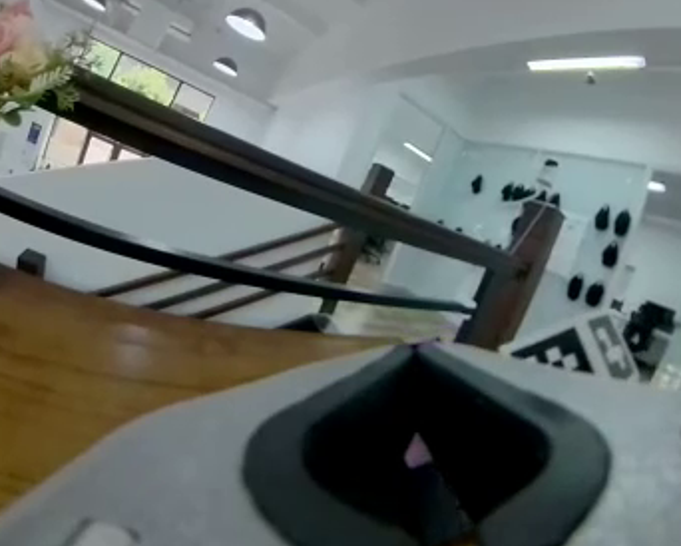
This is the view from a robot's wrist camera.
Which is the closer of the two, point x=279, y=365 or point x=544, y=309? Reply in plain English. Between point x=279, y=365 and point x=544, y=309, the one more in the foreground is point x=279, y=365.
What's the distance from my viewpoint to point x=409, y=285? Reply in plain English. The z-distance from the camera to point x=409, y=285 is 4.29 m.
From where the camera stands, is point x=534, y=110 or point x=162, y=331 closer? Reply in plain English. In the depth comparison of point x=534, y=110 and point x=162, y=331, the closer one is point x=162, y=331.
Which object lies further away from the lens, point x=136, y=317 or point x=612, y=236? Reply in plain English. Of point x=136, y=317 and point x=612, y=236, the camera is farther from point x=612, y=236.
